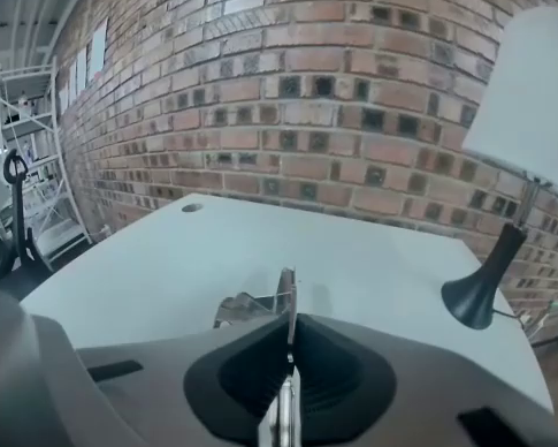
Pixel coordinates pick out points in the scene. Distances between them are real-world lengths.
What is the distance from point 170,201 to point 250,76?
1.665 ft

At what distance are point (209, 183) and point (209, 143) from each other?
120 millimetres

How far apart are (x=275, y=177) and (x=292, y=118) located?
0.149 metres

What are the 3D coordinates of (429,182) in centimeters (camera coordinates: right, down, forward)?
(33.5, -9.2, 29.8)

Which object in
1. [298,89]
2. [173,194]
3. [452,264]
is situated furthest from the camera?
[173,194]

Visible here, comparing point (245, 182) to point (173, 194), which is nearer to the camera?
point (245, 182)

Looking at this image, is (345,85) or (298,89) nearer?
(345,85)

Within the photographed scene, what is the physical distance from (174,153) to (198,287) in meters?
0.481

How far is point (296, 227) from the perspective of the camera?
0.353 metres

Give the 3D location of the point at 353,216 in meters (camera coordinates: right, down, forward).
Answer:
(0.183, -0.018, 0.399)

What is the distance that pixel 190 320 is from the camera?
175mm

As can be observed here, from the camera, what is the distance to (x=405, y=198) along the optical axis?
334mm

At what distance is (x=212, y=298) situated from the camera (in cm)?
20.4

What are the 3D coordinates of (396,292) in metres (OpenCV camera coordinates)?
(0.160, 0.096, 0.198)

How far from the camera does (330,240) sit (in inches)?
12.33

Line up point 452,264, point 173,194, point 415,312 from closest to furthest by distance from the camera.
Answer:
point 415,312
point 452,264
point 173,194

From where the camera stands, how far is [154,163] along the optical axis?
55.1 cm

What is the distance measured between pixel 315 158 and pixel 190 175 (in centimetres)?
39.8

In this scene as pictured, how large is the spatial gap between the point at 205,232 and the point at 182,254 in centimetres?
7.1

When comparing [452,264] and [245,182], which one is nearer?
[452,264]

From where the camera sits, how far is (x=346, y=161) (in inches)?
13.82

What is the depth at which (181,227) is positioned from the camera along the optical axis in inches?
13.80

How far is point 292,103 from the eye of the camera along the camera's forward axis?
332mm
